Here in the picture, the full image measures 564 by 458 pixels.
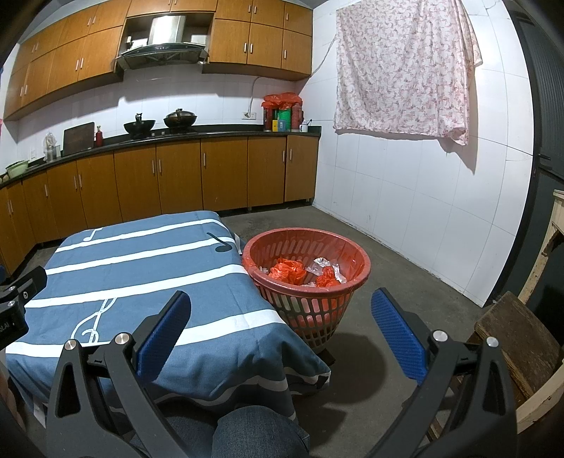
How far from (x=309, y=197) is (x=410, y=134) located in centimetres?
131.1

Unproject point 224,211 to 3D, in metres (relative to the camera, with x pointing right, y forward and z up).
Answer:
(-0.556, 2.046, 0.175)

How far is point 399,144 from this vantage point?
1.269 meters

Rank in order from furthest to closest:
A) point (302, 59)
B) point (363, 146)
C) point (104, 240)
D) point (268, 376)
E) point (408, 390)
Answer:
point (302, 59), point (363, 146), point (408, 390), point (104, 240), point (268, 376)

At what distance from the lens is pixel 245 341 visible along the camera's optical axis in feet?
0.839

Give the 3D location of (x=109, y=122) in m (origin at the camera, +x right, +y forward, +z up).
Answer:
(-1.756, 1.479, 1.095)

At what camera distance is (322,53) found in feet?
5.542

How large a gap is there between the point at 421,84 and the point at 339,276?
4.450ft

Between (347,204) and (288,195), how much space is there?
0.613 metres

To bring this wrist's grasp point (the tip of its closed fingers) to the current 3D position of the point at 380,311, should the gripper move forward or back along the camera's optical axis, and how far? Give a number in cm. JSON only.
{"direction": "back", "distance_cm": 2.9}

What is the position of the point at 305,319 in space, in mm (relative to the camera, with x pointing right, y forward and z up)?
(47, 405, -178)

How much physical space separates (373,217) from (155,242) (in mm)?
1569

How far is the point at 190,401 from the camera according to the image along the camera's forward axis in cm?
20.7

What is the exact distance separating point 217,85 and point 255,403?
253.1 cm

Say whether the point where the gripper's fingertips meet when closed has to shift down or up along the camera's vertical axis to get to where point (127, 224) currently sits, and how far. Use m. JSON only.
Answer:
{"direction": "up", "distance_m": 0.051}

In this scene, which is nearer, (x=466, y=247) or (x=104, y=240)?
(x=104, y=240)

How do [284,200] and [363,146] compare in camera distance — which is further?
[284,200]

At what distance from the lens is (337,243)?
565 mm

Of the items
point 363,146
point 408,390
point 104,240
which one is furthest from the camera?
point 363,146

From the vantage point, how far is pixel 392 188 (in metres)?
1.412

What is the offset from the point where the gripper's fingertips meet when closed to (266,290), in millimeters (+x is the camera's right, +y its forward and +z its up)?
(-31, 274, -80)

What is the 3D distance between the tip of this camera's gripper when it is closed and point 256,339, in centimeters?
17.5

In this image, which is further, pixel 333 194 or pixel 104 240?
pixel 333 194

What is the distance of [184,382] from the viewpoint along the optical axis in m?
0.196

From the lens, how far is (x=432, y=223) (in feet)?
3.806

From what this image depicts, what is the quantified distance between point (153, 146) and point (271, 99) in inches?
53.69

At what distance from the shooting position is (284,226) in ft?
6.025
